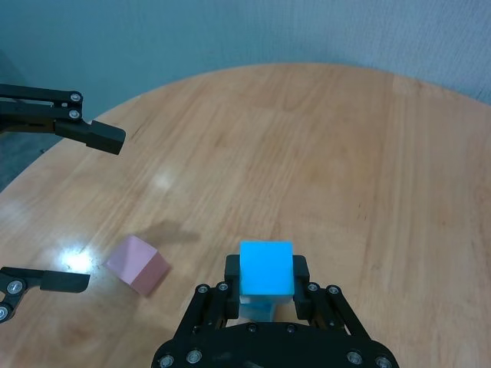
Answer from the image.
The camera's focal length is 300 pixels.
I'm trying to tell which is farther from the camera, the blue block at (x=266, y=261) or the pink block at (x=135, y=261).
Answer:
pink block
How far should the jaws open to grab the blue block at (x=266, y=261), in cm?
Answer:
2.6
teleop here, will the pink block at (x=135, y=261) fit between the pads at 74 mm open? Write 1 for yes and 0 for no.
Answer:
1
